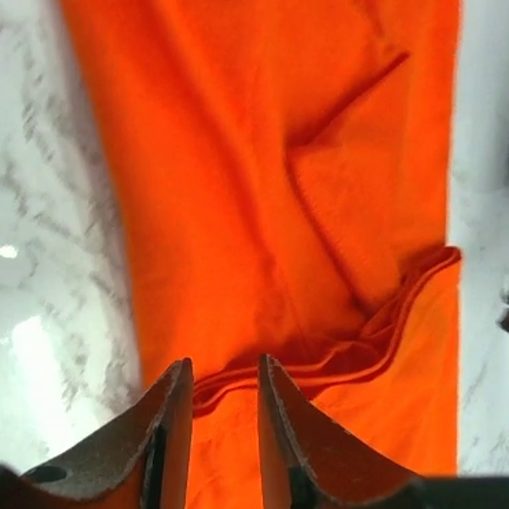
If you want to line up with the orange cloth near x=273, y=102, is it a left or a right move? Right, as far as I can tell.
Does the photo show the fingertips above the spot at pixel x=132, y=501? Yes.
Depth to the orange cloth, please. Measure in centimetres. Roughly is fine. It's 20 cm away.
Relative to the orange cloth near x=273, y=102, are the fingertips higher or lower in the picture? In the picture, the fingertips appear lower than the orange cloth near x=273, y=102.
